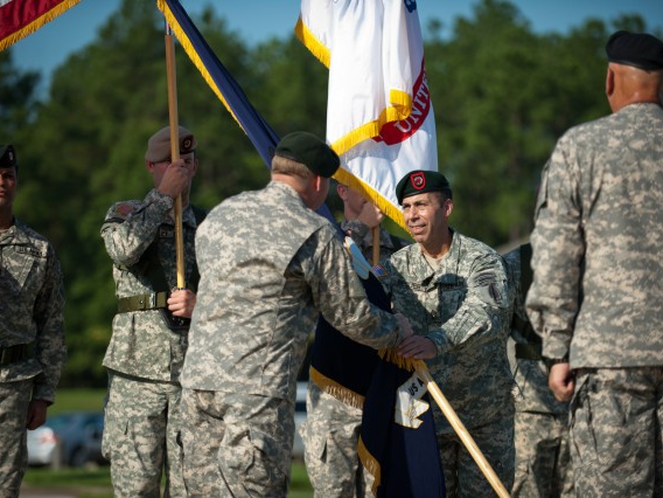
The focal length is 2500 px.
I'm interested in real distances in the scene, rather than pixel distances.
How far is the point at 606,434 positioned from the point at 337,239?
2.34 meters

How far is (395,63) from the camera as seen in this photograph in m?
17.4

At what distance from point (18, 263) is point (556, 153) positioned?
18.9 feet

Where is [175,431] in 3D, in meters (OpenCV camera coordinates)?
(-0.96, 1.13, 15.47)

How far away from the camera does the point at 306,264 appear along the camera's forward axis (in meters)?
12.4

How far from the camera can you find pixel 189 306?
49.3 ft

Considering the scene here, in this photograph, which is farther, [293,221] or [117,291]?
[117,291]

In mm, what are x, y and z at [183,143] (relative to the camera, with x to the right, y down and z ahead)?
(-969, -693, 16394)

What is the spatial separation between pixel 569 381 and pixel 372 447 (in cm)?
365

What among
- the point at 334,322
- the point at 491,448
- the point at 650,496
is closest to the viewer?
the point at 650,496

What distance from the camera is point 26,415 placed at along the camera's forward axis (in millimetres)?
16039

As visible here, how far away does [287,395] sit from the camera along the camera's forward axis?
1249 centimetres

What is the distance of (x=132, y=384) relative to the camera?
15.8 m

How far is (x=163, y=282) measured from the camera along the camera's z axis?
15903 mm

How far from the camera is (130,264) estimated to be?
51.1ft

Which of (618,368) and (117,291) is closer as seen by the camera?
(618,368)

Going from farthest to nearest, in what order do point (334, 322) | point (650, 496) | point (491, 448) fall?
1. point (491, 448)
2. point (334, 322)
3. point (650, 496)

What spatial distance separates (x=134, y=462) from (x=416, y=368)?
2016 millimetres

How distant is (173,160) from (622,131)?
16.9 ft

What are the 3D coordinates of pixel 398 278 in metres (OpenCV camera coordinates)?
(0.43, 0.19, 15.88)

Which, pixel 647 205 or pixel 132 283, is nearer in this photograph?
pixel 647 205

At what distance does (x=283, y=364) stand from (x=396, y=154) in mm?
5414

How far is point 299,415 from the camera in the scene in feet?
205
